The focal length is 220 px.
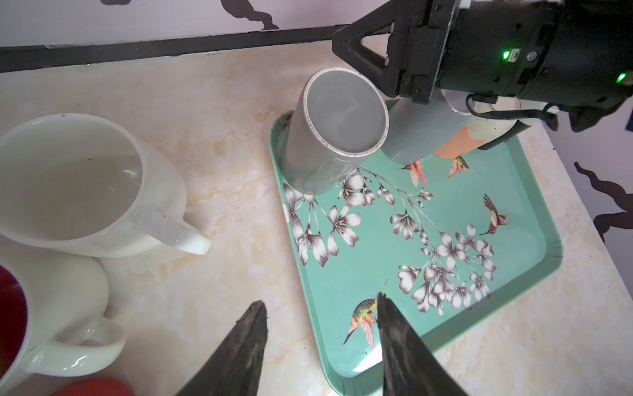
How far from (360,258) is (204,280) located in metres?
0.173

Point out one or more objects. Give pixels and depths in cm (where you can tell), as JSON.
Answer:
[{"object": "tray", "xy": [445, 205], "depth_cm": 33.5}, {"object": "grey mug", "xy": [339, 126]}, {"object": "worktop", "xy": [223, 172], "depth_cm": 24.5}]

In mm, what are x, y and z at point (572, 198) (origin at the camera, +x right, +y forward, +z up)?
(514, 449, -17)

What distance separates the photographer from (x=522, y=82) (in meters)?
0.157

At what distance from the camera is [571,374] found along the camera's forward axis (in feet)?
1.120

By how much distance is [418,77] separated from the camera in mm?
175

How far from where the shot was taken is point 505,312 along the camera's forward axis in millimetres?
329

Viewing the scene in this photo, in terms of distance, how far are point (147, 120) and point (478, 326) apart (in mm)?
478

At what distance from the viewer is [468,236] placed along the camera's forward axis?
0.336 metres

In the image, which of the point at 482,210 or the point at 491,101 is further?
the point at 482,210

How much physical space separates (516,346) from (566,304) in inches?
5.66

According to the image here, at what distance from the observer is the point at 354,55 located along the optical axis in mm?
204

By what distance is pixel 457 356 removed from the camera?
0.945 feet

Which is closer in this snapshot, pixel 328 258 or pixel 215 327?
pixel 215 327

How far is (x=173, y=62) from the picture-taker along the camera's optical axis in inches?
10.03

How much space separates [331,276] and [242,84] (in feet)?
0.796

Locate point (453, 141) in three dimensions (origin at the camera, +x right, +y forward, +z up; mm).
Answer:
(190, 316, 64)

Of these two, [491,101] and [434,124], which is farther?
[434,124]
